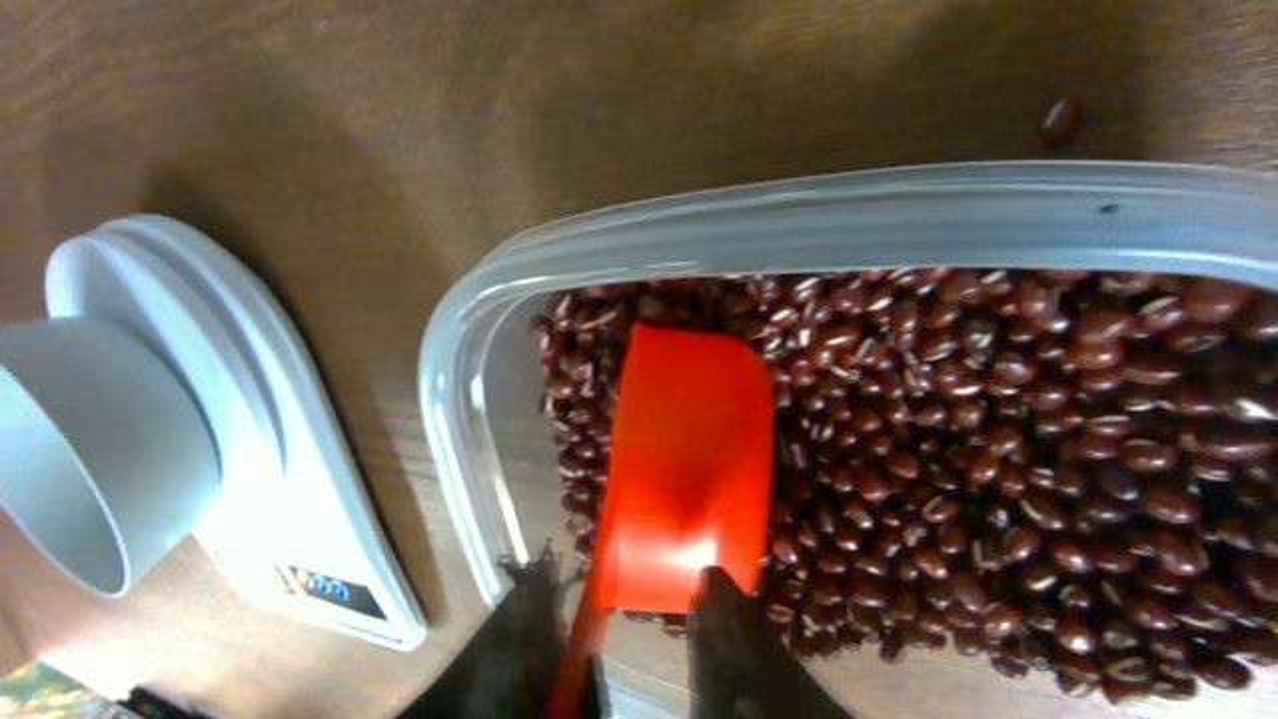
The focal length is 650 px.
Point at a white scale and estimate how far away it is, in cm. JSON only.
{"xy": [144, 276], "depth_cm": 24.6}
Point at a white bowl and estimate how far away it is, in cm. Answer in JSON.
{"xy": [108, 458], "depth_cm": 22.5}
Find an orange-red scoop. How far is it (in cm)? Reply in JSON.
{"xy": [689, 478], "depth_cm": 11.2}
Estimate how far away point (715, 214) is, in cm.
9.6
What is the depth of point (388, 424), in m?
0.274
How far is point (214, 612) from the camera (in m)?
0.468
